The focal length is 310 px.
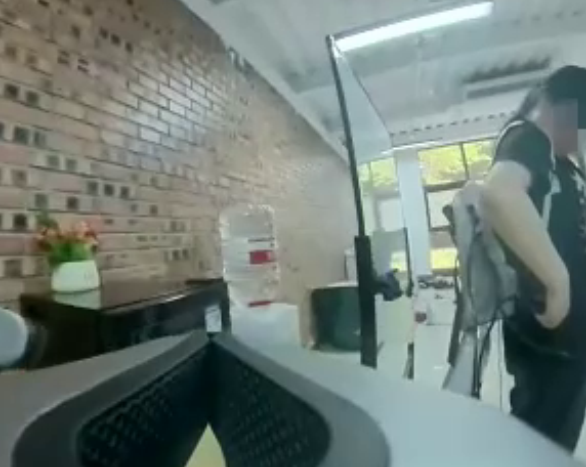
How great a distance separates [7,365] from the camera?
0.10 m

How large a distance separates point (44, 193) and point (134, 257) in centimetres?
40.3

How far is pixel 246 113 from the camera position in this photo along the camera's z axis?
201.4cm

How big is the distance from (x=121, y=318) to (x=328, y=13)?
2782mm

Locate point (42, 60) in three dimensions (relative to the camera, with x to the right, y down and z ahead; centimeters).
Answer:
(-74.1, -51.2, 64.0)

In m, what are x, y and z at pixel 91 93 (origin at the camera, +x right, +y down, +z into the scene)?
(-0.673, -0.470, 0.829)

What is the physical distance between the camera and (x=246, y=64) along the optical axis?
6.889ft

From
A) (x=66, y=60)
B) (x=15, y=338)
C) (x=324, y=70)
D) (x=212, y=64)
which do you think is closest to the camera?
(x=15, y=338)

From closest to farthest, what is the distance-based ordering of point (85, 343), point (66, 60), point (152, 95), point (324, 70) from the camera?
1. point (85, 343)
2. point (66, 60)
3. point (152, 95)
4. point (324, 70)

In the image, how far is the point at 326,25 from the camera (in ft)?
8.07

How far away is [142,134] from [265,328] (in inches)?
35.51

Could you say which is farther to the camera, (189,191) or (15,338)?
(189,191)

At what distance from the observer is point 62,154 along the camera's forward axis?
2.423ft

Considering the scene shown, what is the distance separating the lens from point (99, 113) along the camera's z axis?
867 millimetres

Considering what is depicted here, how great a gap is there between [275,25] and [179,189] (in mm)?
2000

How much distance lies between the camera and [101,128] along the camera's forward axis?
881mm

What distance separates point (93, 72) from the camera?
0.83 metres

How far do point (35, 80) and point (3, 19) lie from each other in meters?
0.22

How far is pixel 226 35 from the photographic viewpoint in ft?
5.94

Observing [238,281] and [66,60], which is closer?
[66,60]

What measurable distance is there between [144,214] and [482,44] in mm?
3504

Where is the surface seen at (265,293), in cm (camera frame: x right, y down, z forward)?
(-11.1, 25.5, 130.9)
